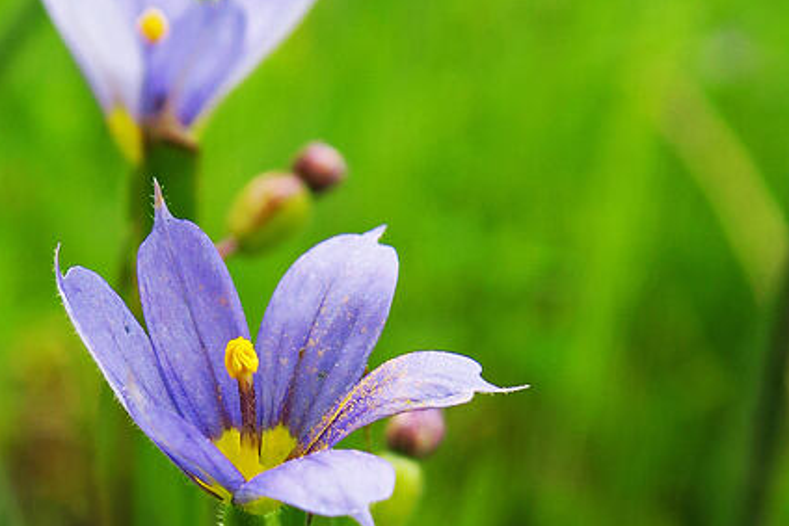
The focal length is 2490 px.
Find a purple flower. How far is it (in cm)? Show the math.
Position in the image: (268, 376)
Edges: (64, 302), (499, 391)
Apparent span = sqrt((499 - 64)^2 + (391 - 302)^2) = 444 px
True span ≈ 1.9 cm
Distance from the camera = focal length * true span / apparent span = 2490 * 1.9 / 444 = 10.7 cm
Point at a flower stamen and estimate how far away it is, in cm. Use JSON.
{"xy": [246, 383], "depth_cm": 10.8}
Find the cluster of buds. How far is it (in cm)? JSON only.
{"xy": [281, 199], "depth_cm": 13.0}
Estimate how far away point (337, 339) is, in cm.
10.5
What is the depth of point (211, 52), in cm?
12.8
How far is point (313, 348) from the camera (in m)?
0.11
